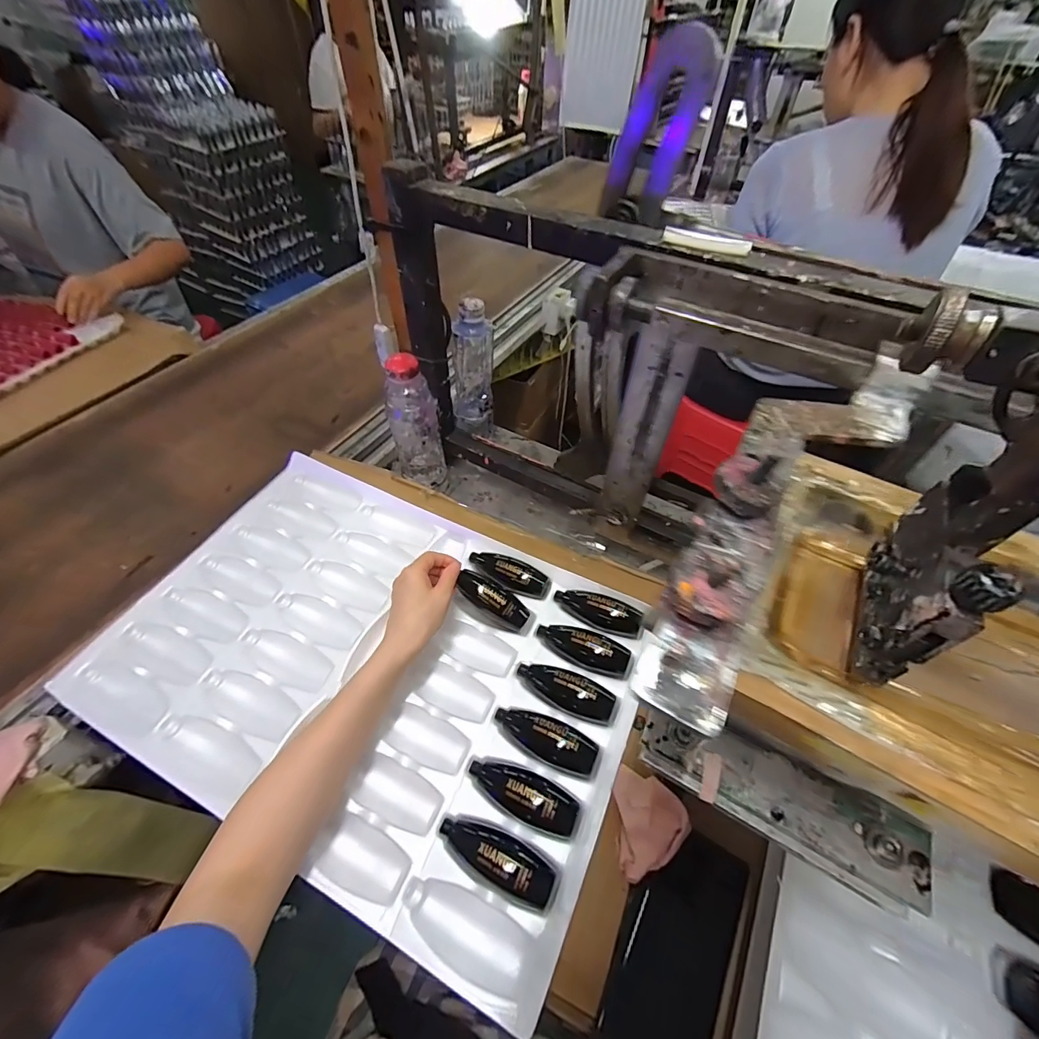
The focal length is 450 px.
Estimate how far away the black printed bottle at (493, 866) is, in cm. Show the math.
Edge pixels: (443, 820), (552, 894)
True span ≈ 10.7 cm
Span in the image = √((552 − 443)² + (894 − 820)²) = 132 px
Depth = focal length × true span / span in the image = 450 × 10.7 / 132 = 36.5 cm
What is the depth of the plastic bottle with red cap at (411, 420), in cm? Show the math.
Edge pixels: (402, 352), (423, 484)
True span ≈ 18.0 cm
Span in the image = √((423 − 402)² + (484 − 352)²) = 134 px
Depth = focal length × true span / span in the image = 450 × 18.0 / 134 = 60.4 cm
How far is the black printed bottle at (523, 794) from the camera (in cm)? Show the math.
Edge pixels: (468, 767), (577, 822)
True span ≈ 10.7 cm
Span in the image = √((577 − 468)² + (822 − 767)²) = 122 px
Depth = focal length × true span / span in the image = 450 × 10.7 / 122 = 39.5 cm
